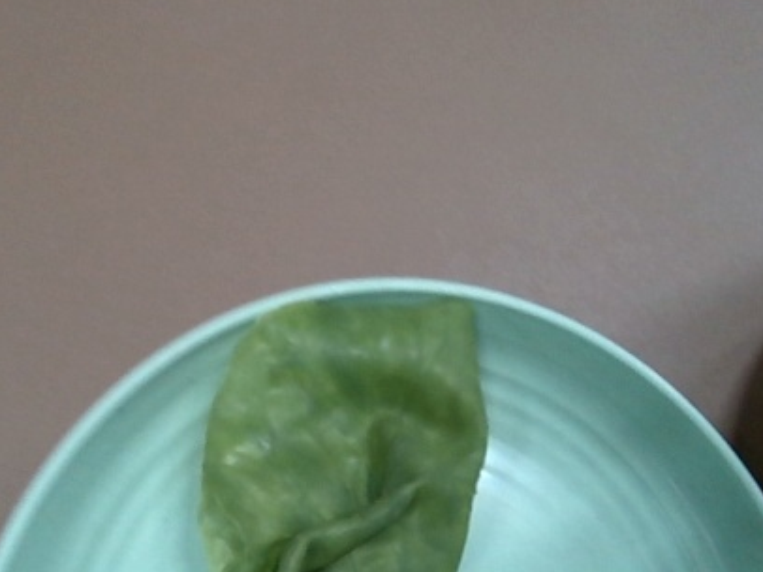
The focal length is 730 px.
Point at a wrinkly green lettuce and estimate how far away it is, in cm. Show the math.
Position in the image: (348, 426)
Edge pixels: (205, 443), (471, 503)
Apparent size = sqrt((471 - 205)^2 + (503 - 443)^2) = 273 px
True size: about 6.5 cm
Distance = focal length * true size / apparent size = 730 * 6.5 / 273 = 17.4 cm
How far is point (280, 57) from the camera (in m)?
0.232
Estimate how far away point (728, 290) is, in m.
0.230
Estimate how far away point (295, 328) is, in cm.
17.6
